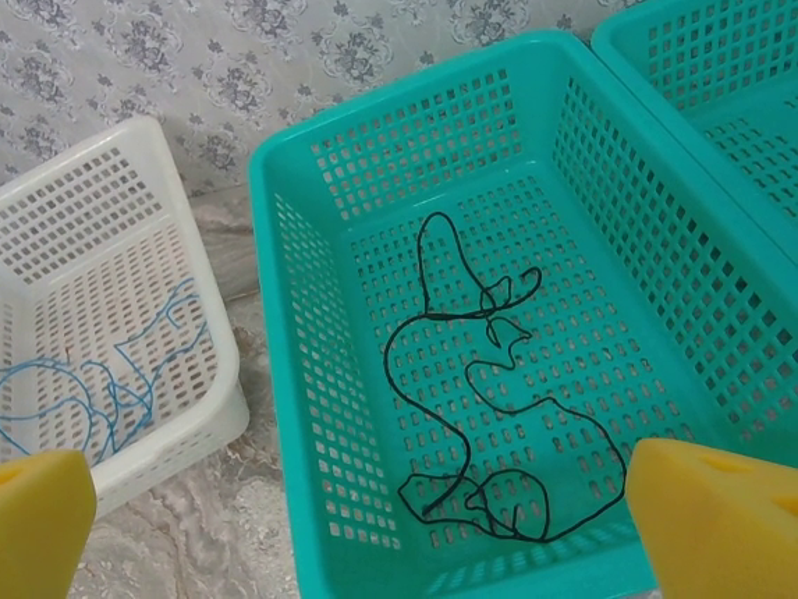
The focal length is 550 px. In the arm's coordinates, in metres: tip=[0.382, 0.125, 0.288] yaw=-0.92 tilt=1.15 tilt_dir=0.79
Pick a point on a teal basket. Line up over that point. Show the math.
Teal basket: at (660, 319)
Where the gripper would land: below the picture
Error right in the picture: about 0.125 m
Error up in the picture: about 0.159 m
Picture right, in the arm's axes = (cos(yaw), sin(yaw)) = (cos(-0.92), sin(-0.92)) = (0.606, -0.796)
Picture up, in the arm's axes = (-sin(yaw), cos(yaw)) = (0.796, 0.606)
Move = error right * picture right + error up * picture up = 0.125 * (0.606, -0.796) + 0.159 * (0.796, 0.606) = (0.202, -0.003) m
Target = tip + move = (0.382, 0.125) + (0.202, -0.003) = (0.584, 0.122) m
Length of the move = sqrt(0.202^2 + (-0.003)^2) = 0.202 m
Lined up to begin with (within 0.02 m)? 0.202 >= 0.02, so no
